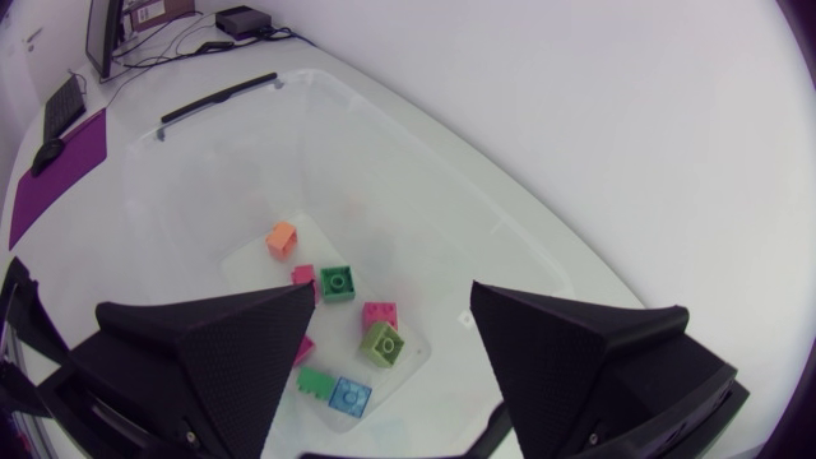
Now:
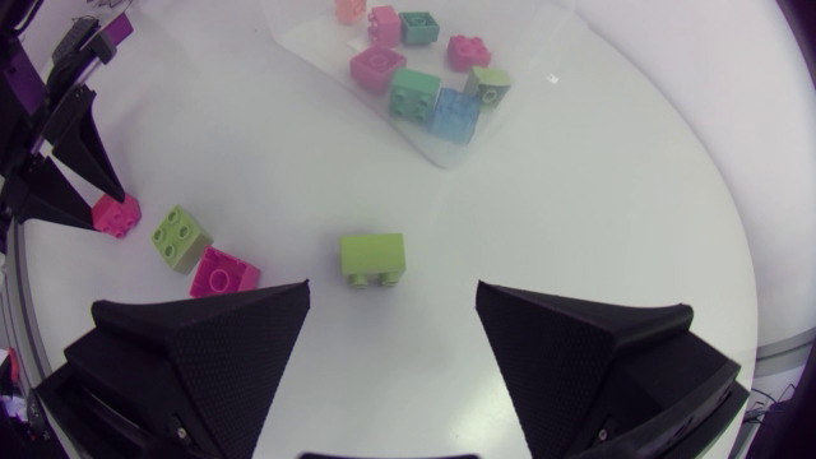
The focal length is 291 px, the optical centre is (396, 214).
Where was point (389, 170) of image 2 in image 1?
[299, 429]
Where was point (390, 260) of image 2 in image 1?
out of view
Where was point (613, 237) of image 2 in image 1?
out of view
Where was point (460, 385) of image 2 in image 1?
out of view
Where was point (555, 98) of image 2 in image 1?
[463, 348]
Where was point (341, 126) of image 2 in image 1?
hidden
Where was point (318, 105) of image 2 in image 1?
hidden
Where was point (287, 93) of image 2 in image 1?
hidden
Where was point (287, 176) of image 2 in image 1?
hidden
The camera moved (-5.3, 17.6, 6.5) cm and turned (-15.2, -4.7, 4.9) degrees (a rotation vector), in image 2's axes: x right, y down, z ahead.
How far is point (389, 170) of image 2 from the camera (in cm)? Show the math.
Match in image 1: (299, 429)
Lens distortion: too large to triangulate
Depth ≈ 19.4 cm
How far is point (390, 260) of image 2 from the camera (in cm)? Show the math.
Match in image 1: out of view, so can't triangulate
Depth ≈ 14.0 cm
